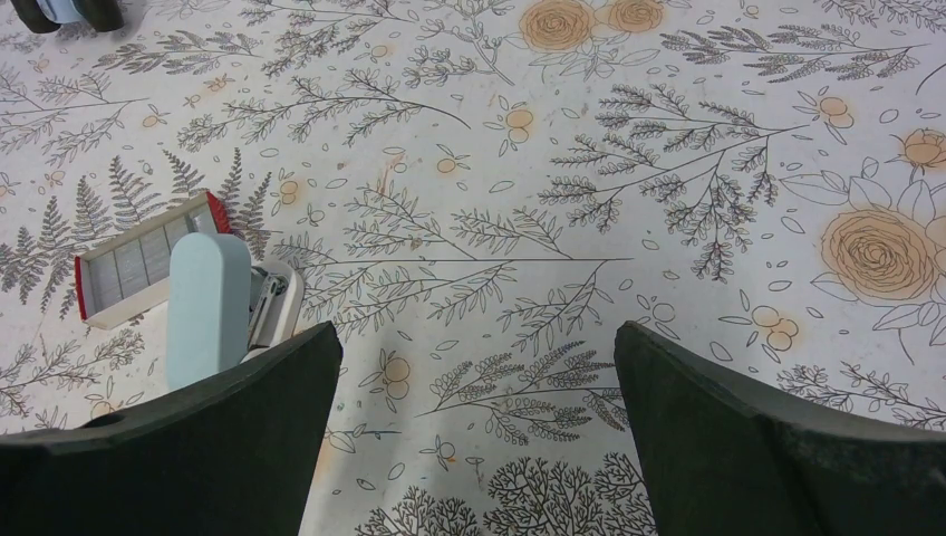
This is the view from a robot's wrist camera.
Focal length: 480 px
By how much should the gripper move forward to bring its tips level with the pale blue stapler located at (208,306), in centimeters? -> 1.5 centimeters.
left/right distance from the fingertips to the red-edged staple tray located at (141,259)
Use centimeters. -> Left: 15.5 centimeters.
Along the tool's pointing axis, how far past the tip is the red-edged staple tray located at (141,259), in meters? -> 0.065 meters.
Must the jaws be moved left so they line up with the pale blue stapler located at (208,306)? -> Yes.
